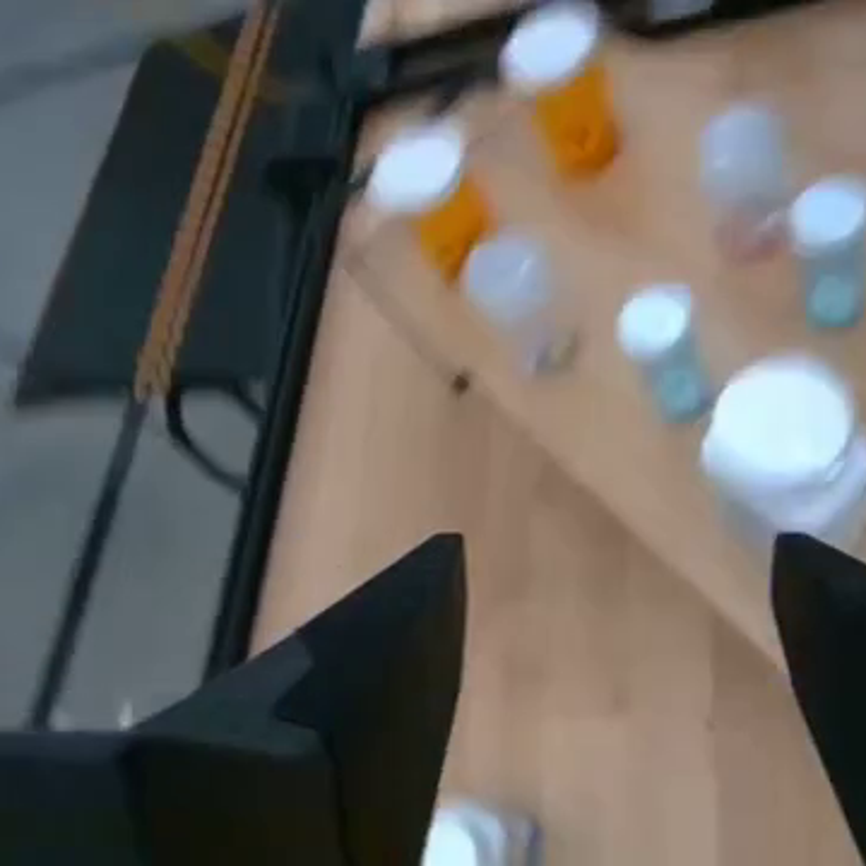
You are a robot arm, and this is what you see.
Along the viewing direction, how far away is the white cap @ column 561, row 51? Measure in mm. No need to be exact. -> 353 millimeters.
How far left/right must the TCP travel to sit in line with the white cap @ column 561, row 51? Measure in mm. No need to be exact. -> Left by 3 millimeters.
